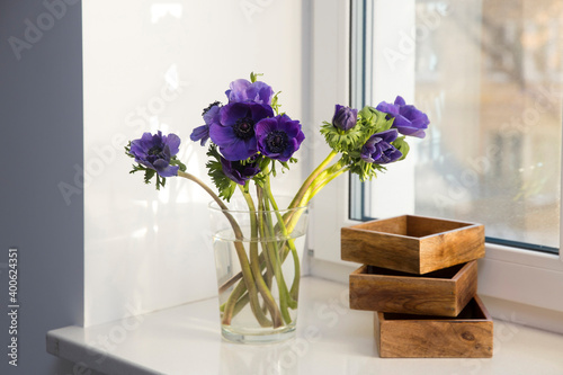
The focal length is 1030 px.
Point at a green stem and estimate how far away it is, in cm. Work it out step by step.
Location: (241, 260)
Edge pixels: (193, 175), (262, 326)
Size in pixels = √((262 - 193)² + (326 - 175)²) = 166 px
True size ≈ 19.4 cm
Depth = focal length × true size / size in pixels = 1030 × 19.4 / 166 = 120.4 cm
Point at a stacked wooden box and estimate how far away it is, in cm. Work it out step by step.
Location: (420, 286)
Edge pixels: (368, 222), (479, 357)
Size in pixels = √((479 - 368)² + (357 - 222)²) = 175 px
True size ≈ 20.4 cm
Depth = focal length × true size / size in pixels = 1030 × 20.4 / 175 = 120.1 cm
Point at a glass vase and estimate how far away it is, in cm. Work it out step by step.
Location: (258, 268)
Edge pixels: (257, 199), (259, 342)
Size in pixels = √((259 - 257)² + (342 - 199)²) = 143 px
True size ≈ 16.8 cm
Depth = focal length × true size / size in pixels = 1030 × 16.8 / 143 = 121.0 cm
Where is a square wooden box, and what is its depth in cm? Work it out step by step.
Location: (412, 243)
Edge pixels: (341, 243), (484, 242)
Size in pixels = √((484 - 341)² + (243 - 242)²) = 143 px
True size ≈ 17.3 cm
Depth = focal length × true size / size in pixels = 1030 × 17.3 / 143 = 124.6 cm
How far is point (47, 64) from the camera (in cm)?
129.7
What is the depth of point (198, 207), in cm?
138.5
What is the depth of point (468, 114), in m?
1.372
